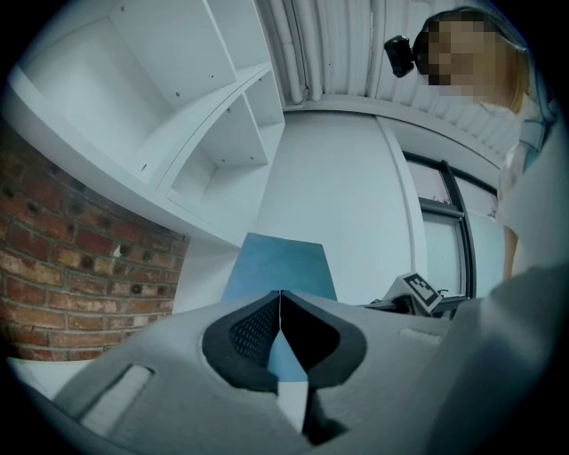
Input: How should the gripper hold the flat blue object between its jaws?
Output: Grip it firmly but gently by its edge and keep it steady so it doesn't slip or bend.
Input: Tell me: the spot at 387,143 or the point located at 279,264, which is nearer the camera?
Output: The point located at 279,264.
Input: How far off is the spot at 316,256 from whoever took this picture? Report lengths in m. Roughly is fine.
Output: ~0.22 metres.
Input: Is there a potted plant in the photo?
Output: No, there is no potted plant in view.
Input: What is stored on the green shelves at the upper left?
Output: The shelves are white, and they look empty.
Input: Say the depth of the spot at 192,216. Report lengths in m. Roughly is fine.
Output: ~0.19 metres.
